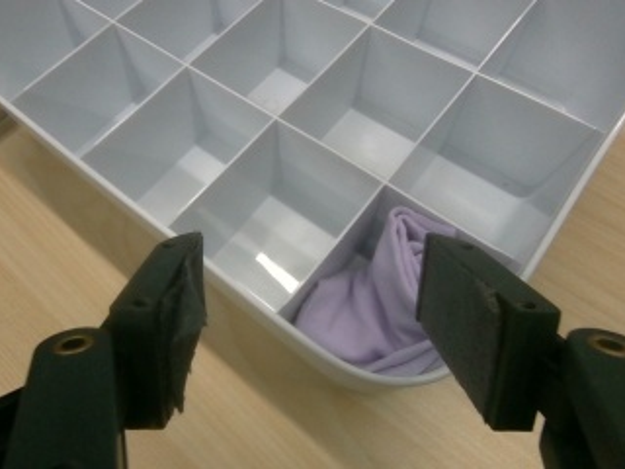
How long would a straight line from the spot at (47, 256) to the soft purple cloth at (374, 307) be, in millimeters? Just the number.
188
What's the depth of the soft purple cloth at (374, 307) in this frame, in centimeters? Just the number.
17.9
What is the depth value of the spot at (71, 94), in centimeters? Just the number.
23.9
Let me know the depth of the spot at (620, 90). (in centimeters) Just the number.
22.7
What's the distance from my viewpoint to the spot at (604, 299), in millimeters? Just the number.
224
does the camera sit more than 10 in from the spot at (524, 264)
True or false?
false
